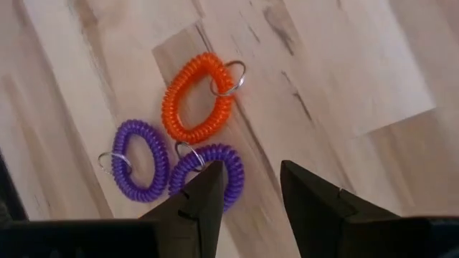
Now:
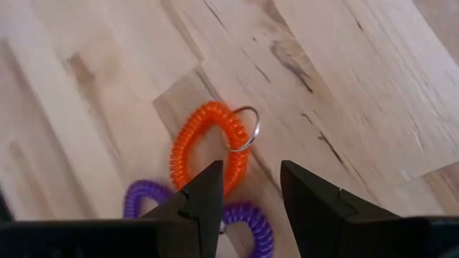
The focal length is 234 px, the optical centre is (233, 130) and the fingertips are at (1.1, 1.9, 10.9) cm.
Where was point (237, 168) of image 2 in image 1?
[222, 111]
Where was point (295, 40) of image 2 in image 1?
[285, 8]
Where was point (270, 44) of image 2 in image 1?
[264, 9]
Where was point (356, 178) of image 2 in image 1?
[321, 133]
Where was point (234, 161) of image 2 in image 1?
[219, 105]
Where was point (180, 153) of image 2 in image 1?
[172, 96]
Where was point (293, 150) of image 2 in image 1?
[270, 104]
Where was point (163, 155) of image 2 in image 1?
[156, 97]
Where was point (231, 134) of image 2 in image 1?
[219, 81]
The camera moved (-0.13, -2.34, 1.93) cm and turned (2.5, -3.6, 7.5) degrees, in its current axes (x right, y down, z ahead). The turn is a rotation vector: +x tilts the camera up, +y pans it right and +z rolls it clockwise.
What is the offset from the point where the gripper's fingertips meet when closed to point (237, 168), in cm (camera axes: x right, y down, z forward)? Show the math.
Same point in image 1: (222, 111)
Lens distortion: small
Without the rotation = (222, 111) rotated by (-2.5, 3.6, -7.5) degrees = (235, 122)
Shift in y = 122 − 168 = -46 px
Pixels from centre = 122 − 130 = -8 px
Depth = (focal length × move down − pixels from centre × move ahead) / shift = (234 × (-2.34) − (-8) × 1.93) / (-46) = (-547.56 − (-15.44)) / (-46) = -532.12 / (-46) = 11.6 cm
Right of the camera = (x − centre x) × depth / focal length = (237 − 233) × 11.6 / 234 = 0.2 cm
Down from the camera = (y − centre y) × depth / focal length = (168 − 130) × 11.6 / 234 = 1.9 cm
Offset = (right, down, depth) − fingertips = (0.2, 1.9, 11.6) − (1.1, 1.9, 10.9) = (-0.9, 0.0, 0.7) cm
Between the fingers? maybe
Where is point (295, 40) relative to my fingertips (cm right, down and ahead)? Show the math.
Same point in image 1: (285, 8)
Lens distortion: small
Without the rotation = (285, 8) rotated by (-2.5, 3.6, -7.5) degrees = (284, 13)
Shift in y = 13 − 40 = -27 px
Pixels from centre = 13 − 130 = -117 px
Depth = (focal length × move down − pixels from centre × move ahead) / shift = (234 × (-2.34) − (-117) × 1.93) / (-27) = (-547.56 − (-225.81)) / (-27) = -321.75 / (-27) = 11.9 cm
Right of the camera = (x − centre x) × depth / focal length = (295 − 233) × 11.9 / 234 = 3.2 cm
Down from the camera = (y − centre y) × depth / focal length = (40 − 130) × 11.9 / 234 = -4.6 cm
Offset = (right, down, depth) − fingertips = (3.2, -4.6, 11.9) − (1.1, 1.9, 10.9) = (2.1, -6.5, 1.0) cm
Between the fingers? no
